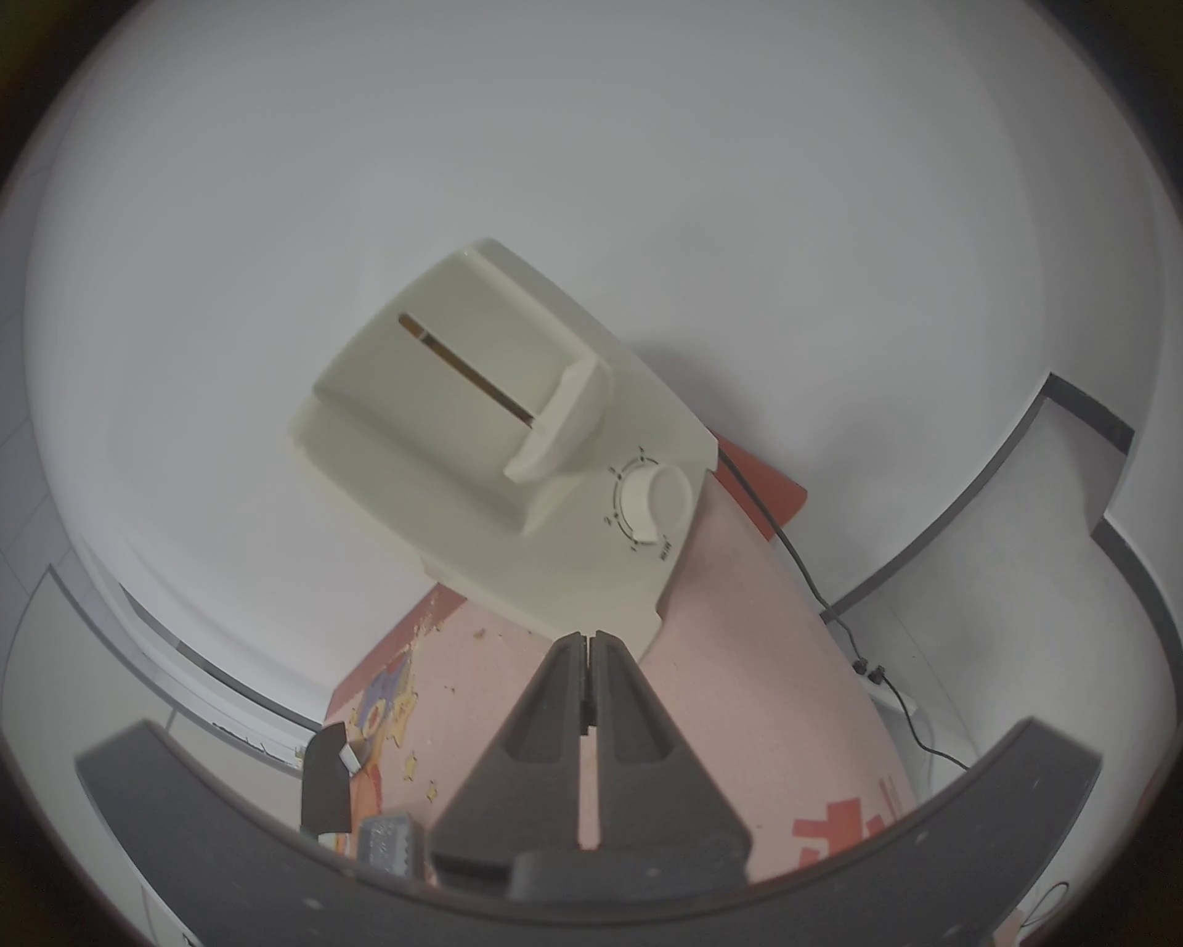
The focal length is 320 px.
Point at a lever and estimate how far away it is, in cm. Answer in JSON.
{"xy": [556, 420], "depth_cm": 10.4}
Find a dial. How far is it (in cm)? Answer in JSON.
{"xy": [654, 499], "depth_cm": 11.9}
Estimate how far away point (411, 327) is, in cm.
9.2
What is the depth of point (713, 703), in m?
0.097
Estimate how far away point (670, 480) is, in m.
0.124
